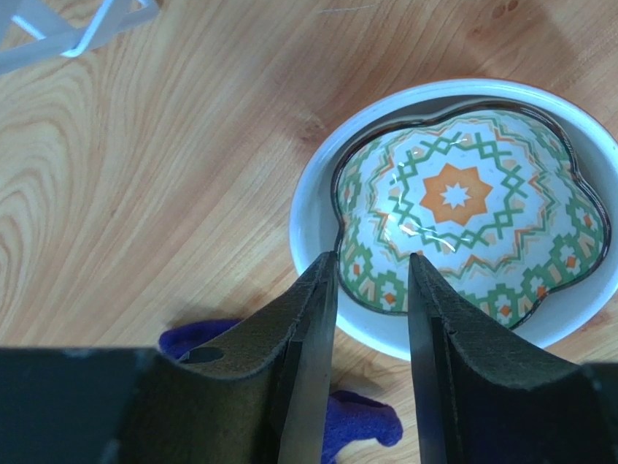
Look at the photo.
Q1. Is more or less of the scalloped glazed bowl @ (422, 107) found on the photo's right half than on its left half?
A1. More

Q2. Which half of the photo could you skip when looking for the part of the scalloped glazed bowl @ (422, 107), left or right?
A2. Left

